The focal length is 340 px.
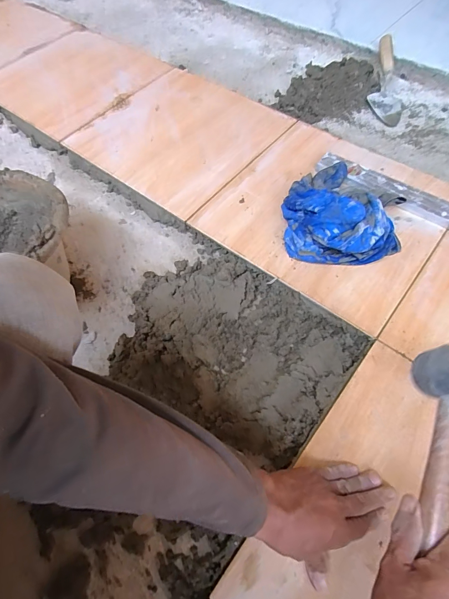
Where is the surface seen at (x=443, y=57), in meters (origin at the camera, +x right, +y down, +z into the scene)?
(0.568, -0.627, 0.878)

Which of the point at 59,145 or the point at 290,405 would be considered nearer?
the point at 290,405

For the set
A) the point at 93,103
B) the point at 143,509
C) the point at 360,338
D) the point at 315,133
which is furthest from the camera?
the point at 93,103

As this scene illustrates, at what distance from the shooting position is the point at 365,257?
0.581m

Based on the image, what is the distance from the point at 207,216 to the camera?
2.161 feet

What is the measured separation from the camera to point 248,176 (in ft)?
2.332

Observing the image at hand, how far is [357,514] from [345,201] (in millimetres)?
456

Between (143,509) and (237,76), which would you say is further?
(237,76)

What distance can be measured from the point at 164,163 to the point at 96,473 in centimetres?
66.2

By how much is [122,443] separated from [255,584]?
0.289 m

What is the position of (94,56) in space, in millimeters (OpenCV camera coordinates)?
(-376, -703, 978)

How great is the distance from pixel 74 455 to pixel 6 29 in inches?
55.06

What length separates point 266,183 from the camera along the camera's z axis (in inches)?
27.33

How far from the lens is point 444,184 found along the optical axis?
2.200 ft

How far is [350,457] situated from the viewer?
1.446 feet

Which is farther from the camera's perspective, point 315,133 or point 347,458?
point 315,133

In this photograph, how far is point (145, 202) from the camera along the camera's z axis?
699mm

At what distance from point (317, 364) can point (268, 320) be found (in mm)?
106

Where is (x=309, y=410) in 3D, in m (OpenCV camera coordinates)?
(0.123, 0.160, 0.489)

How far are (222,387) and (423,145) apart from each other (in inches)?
29.05

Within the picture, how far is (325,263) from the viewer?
59.4 cm

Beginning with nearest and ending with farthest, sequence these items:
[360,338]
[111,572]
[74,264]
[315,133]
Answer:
[111,572], [360,338], [74,264], [315,133]

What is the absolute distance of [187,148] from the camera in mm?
764
